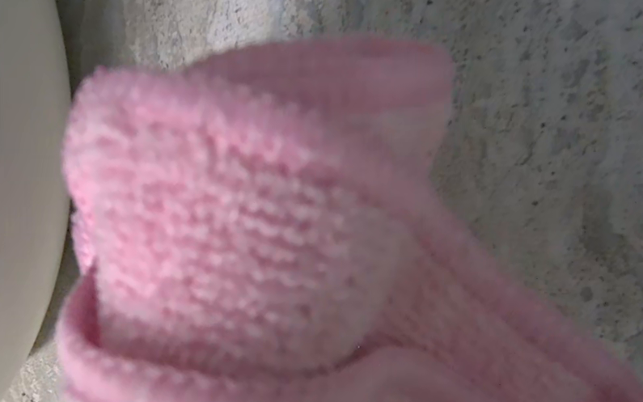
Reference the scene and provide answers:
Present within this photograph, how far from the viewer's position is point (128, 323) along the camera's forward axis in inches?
2.20

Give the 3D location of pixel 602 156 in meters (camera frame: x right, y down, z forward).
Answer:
(0.061, -0.007, 0.144)

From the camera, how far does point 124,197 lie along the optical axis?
0.182 feet

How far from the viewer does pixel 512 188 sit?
151 mm

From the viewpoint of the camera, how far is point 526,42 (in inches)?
6.00

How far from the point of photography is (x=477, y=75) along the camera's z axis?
15.6 centimetres

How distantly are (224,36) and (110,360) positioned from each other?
0.149 metres

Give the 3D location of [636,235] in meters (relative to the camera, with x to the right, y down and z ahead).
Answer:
(0.067, 0.009, 0.141)

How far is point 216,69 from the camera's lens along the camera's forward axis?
0.063 m

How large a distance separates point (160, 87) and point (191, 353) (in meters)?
0.026

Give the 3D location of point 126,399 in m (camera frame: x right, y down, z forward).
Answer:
(-0.021, 0.020, 0.053)

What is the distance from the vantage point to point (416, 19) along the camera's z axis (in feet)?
0.535

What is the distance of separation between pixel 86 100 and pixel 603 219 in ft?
0.405

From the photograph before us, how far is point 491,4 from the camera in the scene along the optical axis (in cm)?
15.6

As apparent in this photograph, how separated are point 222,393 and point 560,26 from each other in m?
0.126

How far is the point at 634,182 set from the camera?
0.141 m
